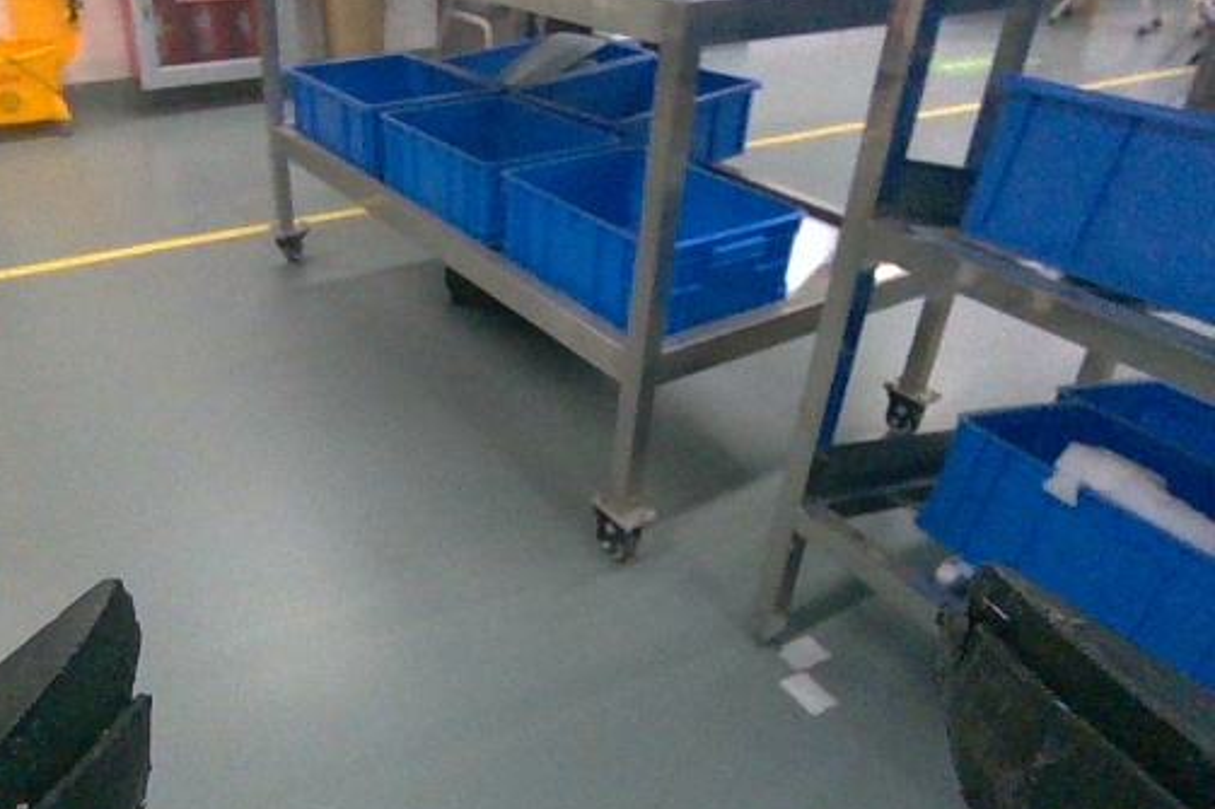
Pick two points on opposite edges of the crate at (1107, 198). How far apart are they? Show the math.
Physical span ~ 17.1 cm
Edge pixels: (1086, 279), (1133, 101)
Span in the image = sqrt((1133 - 1086)**2 + (279 - 101)**2) = 184 px
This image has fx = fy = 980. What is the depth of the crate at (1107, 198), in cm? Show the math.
Depth = focal length * physical span / span in the image = 980 * 17.1 / 184 = 91.1 cm
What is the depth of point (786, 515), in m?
1.352
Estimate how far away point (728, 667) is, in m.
1.446
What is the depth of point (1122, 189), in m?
0.944
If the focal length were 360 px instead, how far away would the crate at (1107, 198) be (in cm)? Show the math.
Depth = focal length * physical span / span in the image = 360 * 17.1 / 184 = 33.5 cm
